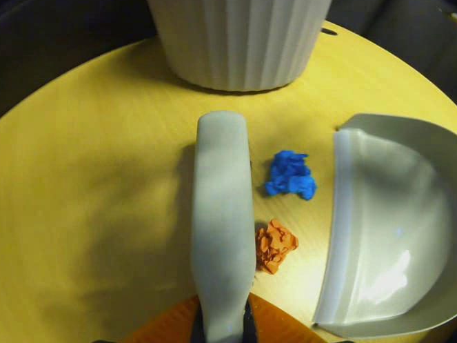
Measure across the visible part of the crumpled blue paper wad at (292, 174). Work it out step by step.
Physical span: about 3.4 cm
Edges: (269, 172), (312, 177)
Apparent span = sqrt((312 - 269)^2 + (177 - 172)^2) = 43 px
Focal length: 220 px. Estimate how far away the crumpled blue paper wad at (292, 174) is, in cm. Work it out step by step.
Depth = focal length * physical span / apparent span = 220 * 3.4 / 43 = 17.4 cm
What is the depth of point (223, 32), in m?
0.134
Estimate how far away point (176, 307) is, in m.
0.119
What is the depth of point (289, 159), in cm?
16.1
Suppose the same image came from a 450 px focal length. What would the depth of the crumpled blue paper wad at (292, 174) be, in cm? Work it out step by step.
Depth = focal length * physical span / apparent span = 450 * 3.4 / 43 = 35.6 cm
